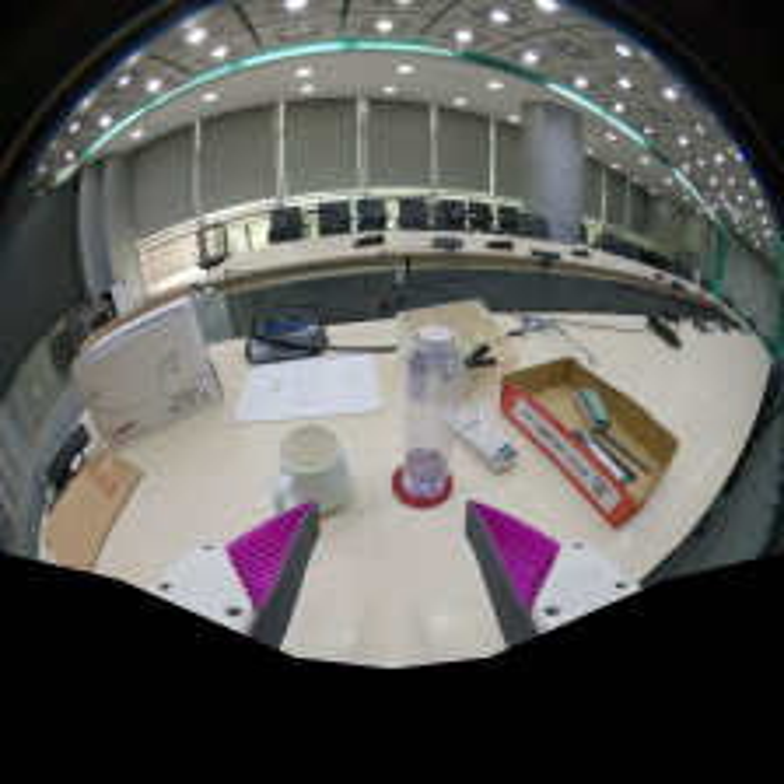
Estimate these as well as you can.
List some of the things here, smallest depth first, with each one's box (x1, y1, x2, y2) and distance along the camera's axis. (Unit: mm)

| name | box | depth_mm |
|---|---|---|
| white mug | [273, 424, 350, 511] | 408 |
| white remote control | [455, 410, 518, 472] | 458 |
| red cardboard box | [500, 360, 679, 528] | 584 |
| white paper sheet | [234, 354, 382, 424] | 614 |
| white box | [396, 301, 518, 392] | 646 |
| black office chair | [595, 234, 626, 256] | 2920 |
| black office chair | [514, 214, 550, 238] | 3025 |
| black office chair | [318, 203, 350, 234] | 3713 |
| black office chair | [270, 206, 304, 245] | 3873 |
| black office chair | [357, 200, 388, 231] | 4360 |
| black office chair | [399, 200, 427, 231] | 4391 |
| black office chair | [434, 200, 466, 231] | 4787 |
| black office chair | [469, 203, 494, 231] | 4972 |
| black office chair | [497, 206, 518, 234] | 5047 |

